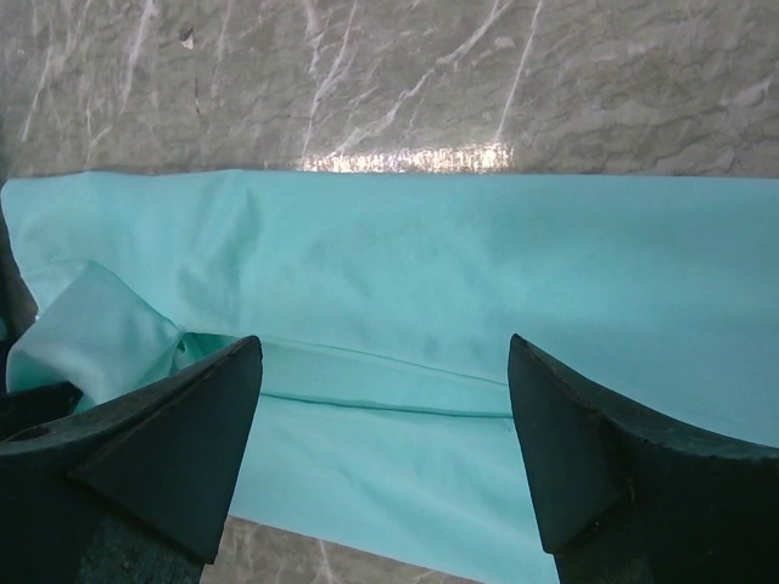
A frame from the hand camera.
does the teal cloth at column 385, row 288 fall within 70 mm of gripper tips no
